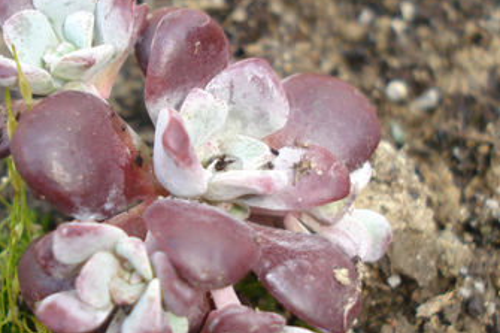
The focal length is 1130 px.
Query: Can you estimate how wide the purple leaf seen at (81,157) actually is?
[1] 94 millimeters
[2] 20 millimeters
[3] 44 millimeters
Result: [2]
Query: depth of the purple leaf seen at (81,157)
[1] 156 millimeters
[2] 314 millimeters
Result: [1]
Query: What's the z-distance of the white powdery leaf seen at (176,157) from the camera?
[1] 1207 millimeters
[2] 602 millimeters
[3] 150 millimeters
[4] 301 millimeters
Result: [3]
